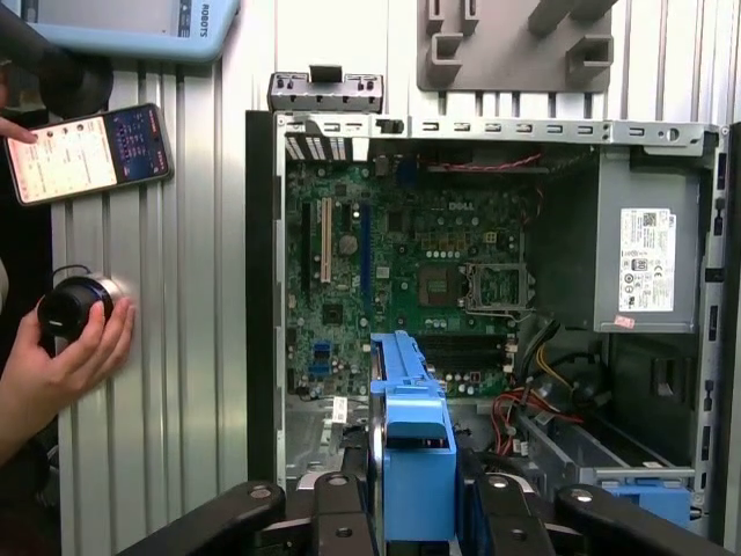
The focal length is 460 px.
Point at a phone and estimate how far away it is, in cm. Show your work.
Location: (96, 153)
Opposite edges: (82, 118), (96, 191)
Apparent size = √((96 - 82)² + (191 - 118)²) = 74 px
True size ≈ 7.5 cm
Distance = focal length × true size / apparent size = 460 × 7.5 / 74 = 46.6 cm
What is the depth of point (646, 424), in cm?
42.4
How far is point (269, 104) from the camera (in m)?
0.353
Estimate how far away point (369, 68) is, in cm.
48.4
